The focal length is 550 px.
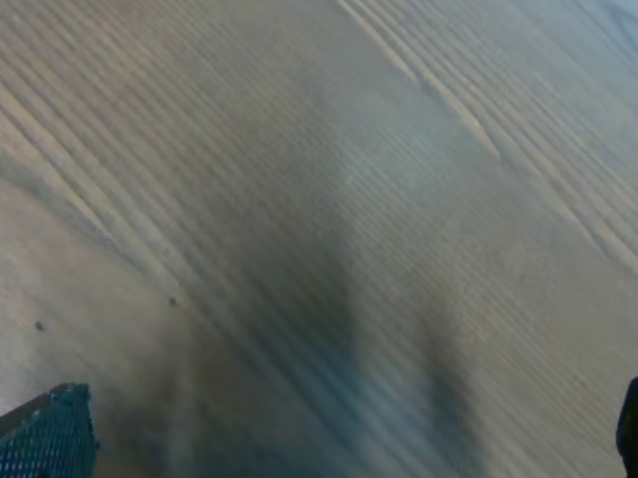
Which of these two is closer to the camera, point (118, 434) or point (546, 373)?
point (118, 434)

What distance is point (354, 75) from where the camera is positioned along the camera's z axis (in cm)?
28.3

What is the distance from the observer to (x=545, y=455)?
227 mm

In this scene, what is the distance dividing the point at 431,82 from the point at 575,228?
11.4 centimetres

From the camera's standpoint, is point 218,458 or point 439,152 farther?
point 439,152

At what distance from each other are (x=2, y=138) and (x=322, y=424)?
0.153 metres

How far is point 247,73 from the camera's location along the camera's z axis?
25.6 cm

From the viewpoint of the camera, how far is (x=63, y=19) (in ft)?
0.759

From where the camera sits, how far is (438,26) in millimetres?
331

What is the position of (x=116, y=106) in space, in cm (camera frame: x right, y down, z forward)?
(-8.1, -5.3, 22.3)

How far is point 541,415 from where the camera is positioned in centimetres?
23.5

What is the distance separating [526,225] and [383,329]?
10.9 cm

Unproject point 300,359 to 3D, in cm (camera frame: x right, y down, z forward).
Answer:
(-0.7, 4.4, 20.6)

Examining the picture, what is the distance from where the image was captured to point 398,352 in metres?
0.223

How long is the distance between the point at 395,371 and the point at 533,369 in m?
0.071

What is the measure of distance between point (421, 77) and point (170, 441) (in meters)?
0.223

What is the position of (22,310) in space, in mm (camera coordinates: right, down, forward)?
(-93, 22, 179)

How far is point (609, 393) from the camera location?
0.254 metres

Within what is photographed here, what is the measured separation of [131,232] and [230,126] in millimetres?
65

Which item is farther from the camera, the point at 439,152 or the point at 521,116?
the point at 521,116

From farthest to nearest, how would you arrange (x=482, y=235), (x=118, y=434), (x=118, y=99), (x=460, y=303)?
(x=482, y=235) > (x=460, y=303) > (x=118, y=99) > (x=118, y=434)

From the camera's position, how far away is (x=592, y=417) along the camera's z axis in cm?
24.5

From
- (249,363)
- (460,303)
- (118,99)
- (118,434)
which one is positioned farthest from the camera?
(460,303)
